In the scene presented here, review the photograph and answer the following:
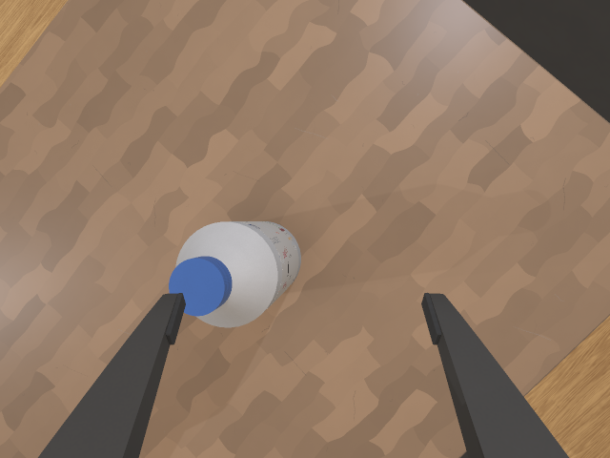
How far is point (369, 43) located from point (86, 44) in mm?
263

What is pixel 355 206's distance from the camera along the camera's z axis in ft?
1.143

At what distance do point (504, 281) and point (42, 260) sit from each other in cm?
42.3

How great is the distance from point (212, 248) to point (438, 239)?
200 millimetres

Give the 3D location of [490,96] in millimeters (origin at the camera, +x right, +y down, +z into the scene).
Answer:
(153, -109, 332)

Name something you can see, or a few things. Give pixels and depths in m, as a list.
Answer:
- bottle (234,270): 0.225 m

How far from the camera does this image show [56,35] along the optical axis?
38.0 centimetres

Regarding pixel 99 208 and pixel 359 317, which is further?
pixel 99 208

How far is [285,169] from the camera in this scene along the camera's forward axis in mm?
355

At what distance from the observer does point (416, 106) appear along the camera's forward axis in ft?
1.115

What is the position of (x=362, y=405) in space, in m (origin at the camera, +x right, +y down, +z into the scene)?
(0.050, 0.154, 0.351)

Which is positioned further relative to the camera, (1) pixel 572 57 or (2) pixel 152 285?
(1) pixel 572 57

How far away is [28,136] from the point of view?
386 millimetres

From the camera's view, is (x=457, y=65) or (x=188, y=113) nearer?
(x=457, y=65)

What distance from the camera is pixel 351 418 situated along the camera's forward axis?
353 millimetres

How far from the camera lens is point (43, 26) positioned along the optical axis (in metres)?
1.056

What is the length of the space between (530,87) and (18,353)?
20.69 inches

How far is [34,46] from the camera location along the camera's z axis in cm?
38.3
